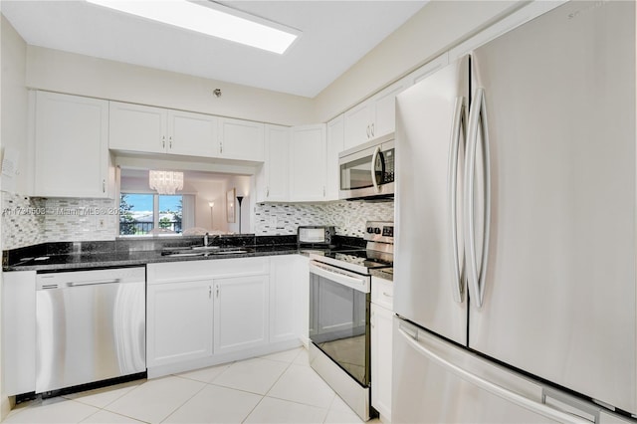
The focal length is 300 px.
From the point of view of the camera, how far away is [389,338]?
164 centimetres

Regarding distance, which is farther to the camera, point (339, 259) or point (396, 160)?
point (339, 259)

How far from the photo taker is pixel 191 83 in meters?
2.71

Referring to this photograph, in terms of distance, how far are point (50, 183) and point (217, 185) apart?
130 cm

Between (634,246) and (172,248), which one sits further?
(172,248)

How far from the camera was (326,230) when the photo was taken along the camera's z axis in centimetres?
324

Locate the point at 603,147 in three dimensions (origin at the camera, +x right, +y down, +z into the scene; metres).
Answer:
(0.70, -0.16, 0.74)

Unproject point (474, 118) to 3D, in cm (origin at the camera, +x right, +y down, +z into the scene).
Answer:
(52, -31, 100)

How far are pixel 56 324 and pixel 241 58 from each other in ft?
7.57

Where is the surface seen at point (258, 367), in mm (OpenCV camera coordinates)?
(-488, 1261, 2445)

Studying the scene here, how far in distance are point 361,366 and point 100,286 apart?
1849mm

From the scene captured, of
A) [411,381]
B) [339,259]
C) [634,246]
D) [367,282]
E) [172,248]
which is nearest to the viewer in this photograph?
[634,246]

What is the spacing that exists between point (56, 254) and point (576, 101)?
3356mm

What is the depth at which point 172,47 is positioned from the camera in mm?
2244

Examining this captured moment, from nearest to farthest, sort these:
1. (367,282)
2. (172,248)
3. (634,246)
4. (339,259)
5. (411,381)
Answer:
(634,246)
(411,381)
(367,282)
(339,259)
(172,248)

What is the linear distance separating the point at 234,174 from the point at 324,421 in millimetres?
2349

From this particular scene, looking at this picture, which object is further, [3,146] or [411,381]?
[3,146]

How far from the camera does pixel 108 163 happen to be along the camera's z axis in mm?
2465

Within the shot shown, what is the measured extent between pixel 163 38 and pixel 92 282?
177 centimetres

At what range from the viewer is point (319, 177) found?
2.99m

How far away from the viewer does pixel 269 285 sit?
268 cm

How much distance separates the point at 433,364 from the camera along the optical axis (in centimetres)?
120

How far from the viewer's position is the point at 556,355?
81 cm
